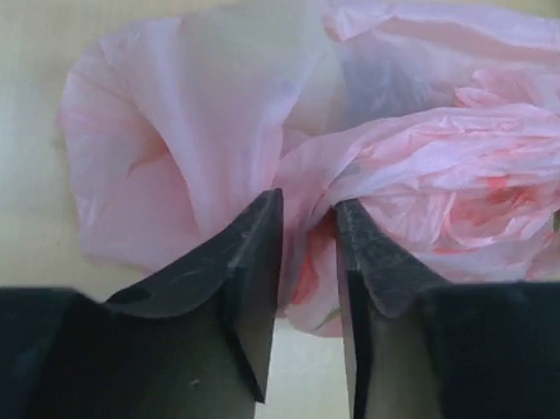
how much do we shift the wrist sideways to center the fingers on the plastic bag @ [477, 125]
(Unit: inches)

2 in right

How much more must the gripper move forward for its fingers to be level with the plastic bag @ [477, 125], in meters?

0.03 m

